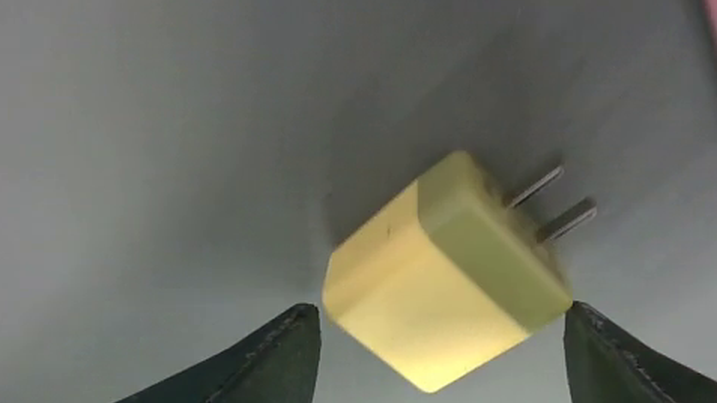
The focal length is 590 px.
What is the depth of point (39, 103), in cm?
12.9
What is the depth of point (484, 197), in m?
0.125
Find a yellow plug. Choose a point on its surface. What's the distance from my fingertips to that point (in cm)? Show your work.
Where the fingertips would meet: pixel (439, 317), depth: about 14.9 cm
Yellow plug: pixel (450, 277), depth: about 12.7 cm
Ahead = object depth - fingertip depth = 12.7 - 14.9 = -2.2 cm
Right of the fingertips: about 0.2 cm
Down from the fingertips: about -1.1 cm
Straight-line distance = sqrt(ahead^2 + right^2 + down^2) = sqrt((-2.2)^2 + 0.2^2 + (-1.1)^2) = 2.5 cm
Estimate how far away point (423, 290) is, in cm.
12.9
